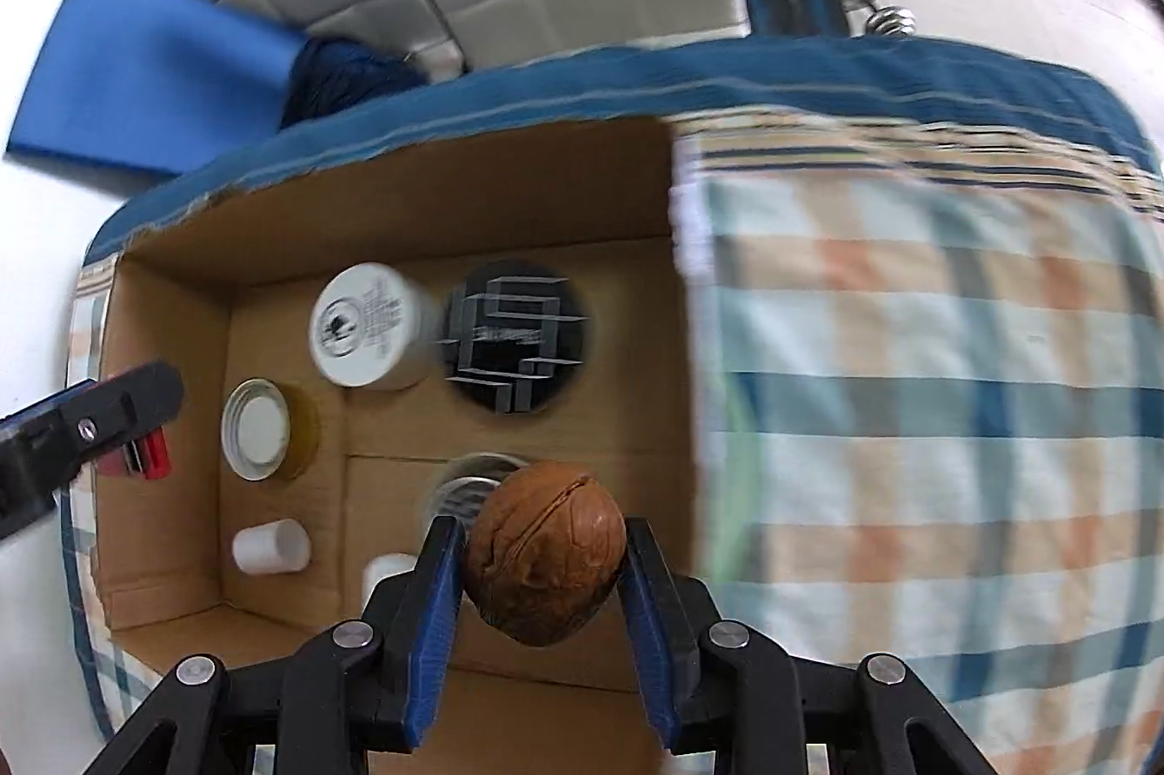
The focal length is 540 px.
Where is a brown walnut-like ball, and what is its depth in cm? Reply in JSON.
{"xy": [544, 551], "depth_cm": 9.5}
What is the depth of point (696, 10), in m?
0.545
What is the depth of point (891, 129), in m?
0.220
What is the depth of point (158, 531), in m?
0.286
